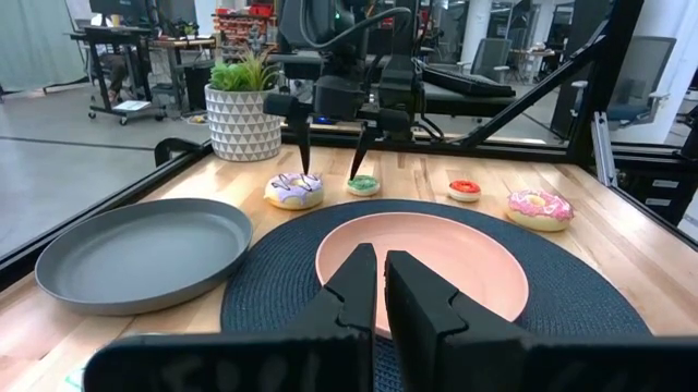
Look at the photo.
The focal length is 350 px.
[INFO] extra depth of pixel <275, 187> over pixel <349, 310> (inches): 18
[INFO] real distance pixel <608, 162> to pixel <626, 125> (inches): 145
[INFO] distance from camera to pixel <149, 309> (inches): 12
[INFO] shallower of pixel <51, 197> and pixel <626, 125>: pixel <51, 197>
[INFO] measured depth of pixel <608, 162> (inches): 27
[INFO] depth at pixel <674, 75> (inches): 129
